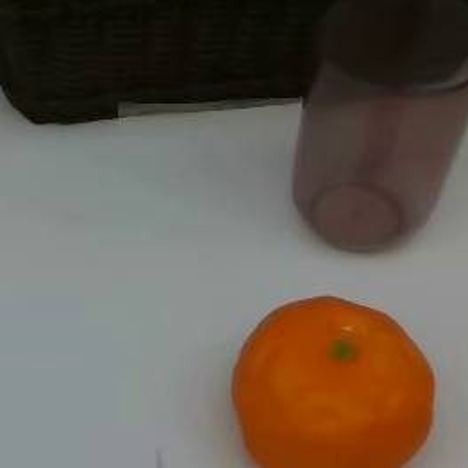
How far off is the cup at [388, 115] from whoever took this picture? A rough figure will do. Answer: It's roughly 43 centimeters from the lens.
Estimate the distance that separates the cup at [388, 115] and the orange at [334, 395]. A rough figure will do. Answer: Somewhere around 12 centimeters.
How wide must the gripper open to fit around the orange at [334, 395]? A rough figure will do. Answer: It's about 7 centimeters across.
